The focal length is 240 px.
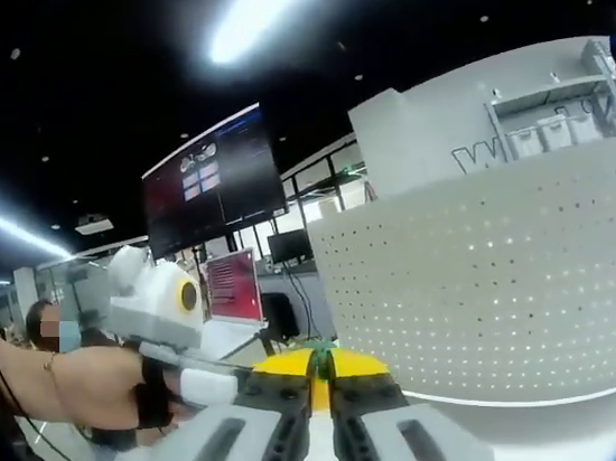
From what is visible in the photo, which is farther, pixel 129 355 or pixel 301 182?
pixel 301 182

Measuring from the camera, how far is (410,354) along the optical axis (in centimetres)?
33.4

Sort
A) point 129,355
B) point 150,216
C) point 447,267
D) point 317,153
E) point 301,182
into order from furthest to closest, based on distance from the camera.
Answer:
point 301,182, point 317,153, point 150,216, point 447,267, point 129,355

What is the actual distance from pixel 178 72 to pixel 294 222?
410.6 centimetres

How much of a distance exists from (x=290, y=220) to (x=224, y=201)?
15.638 feet

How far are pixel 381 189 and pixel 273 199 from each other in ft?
8.114

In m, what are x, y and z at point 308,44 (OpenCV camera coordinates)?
(-0.016, -1.714, 1.680)

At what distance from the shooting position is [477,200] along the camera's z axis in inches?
8.97

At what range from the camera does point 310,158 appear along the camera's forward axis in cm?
455.3

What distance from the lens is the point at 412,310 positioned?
12.64 inches

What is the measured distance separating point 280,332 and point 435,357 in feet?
8.036

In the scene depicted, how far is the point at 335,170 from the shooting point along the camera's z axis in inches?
168.84

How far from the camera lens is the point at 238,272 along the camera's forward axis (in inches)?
30.00

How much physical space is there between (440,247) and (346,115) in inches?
131.70

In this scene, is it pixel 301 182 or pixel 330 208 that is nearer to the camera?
pixel 330 208

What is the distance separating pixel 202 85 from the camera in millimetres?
1868

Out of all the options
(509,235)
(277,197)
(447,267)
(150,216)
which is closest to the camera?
(509,235)

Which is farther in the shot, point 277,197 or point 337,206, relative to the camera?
point 337,206

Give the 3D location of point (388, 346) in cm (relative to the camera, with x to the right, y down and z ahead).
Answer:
(14.1, 20.5, 36.8)

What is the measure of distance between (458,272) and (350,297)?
207 millimetres

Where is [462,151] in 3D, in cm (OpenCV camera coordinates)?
(169.0, -89.4, 212.1)

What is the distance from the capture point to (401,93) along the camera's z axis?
2.482 meters

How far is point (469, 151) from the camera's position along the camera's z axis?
2.059 meters
